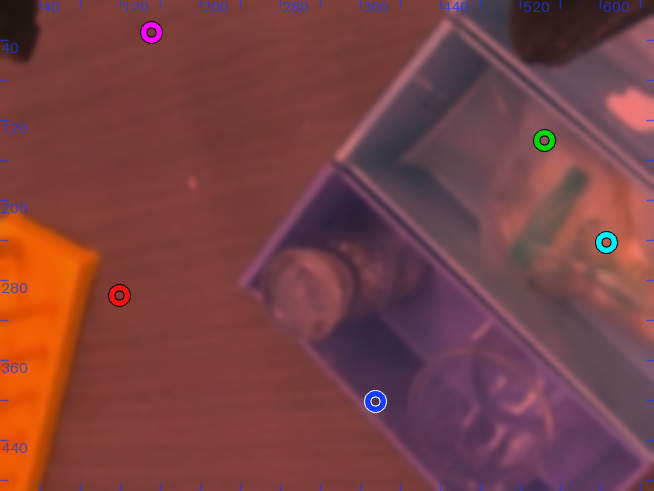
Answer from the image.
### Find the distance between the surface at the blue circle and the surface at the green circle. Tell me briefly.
They're about 5.2 inches apart.

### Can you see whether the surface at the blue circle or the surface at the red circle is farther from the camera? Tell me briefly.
The more distant is the surface at the red circle.

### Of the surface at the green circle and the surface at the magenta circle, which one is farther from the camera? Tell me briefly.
The surface at the magenta circle sits farther back.

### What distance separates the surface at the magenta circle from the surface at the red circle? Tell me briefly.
About 6.4 inches apart.

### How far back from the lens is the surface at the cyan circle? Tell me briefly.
I'd say 13.6 inches.

